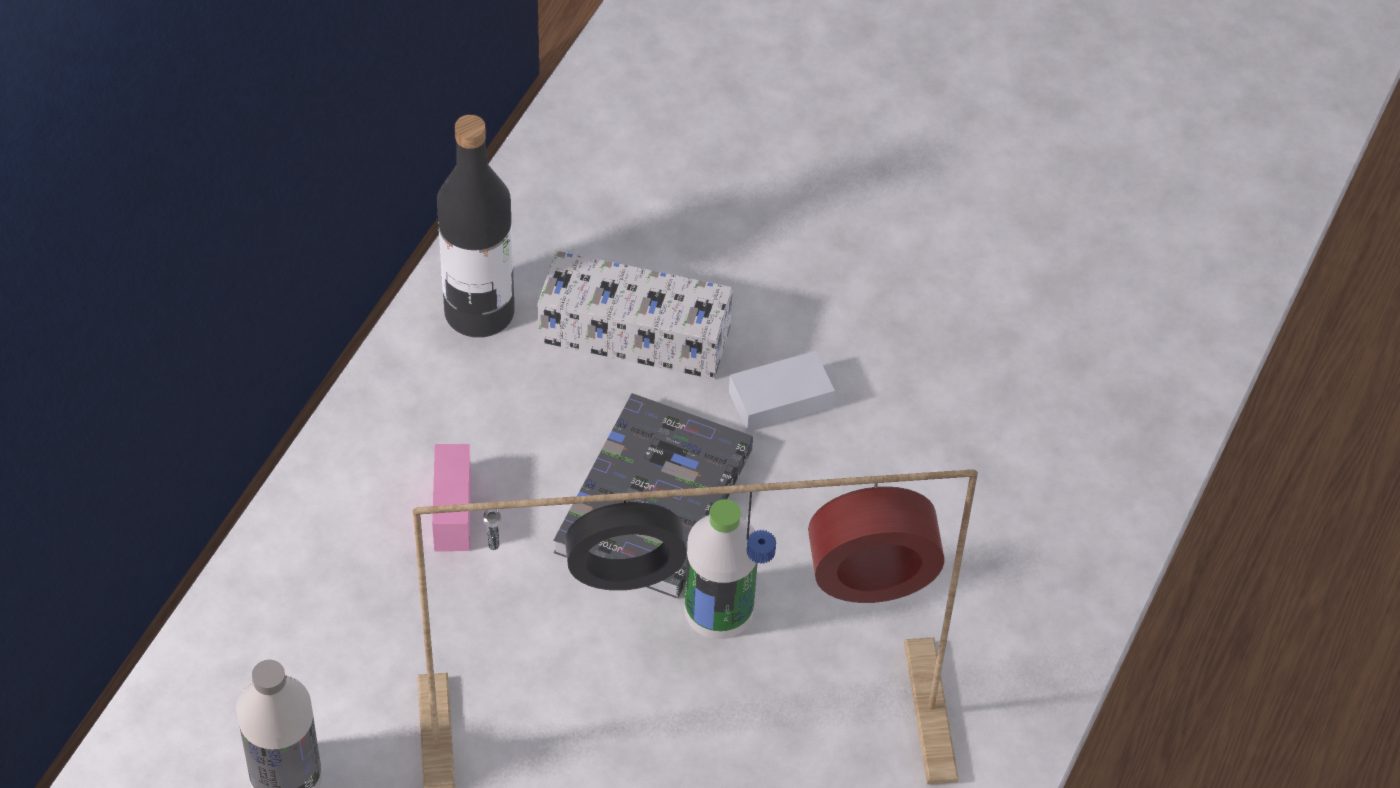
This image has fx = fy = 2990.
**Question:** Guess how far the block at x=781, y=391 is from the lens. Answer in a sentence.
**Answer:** I'd estimate 10.3 feet.

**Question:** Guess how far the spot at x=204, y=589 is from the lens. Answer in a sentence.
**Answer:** I'd estimate 9.9 feet.

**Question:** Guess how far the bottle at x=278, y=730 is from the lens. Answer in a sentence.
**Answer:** I'd estimate 9.0 feet.

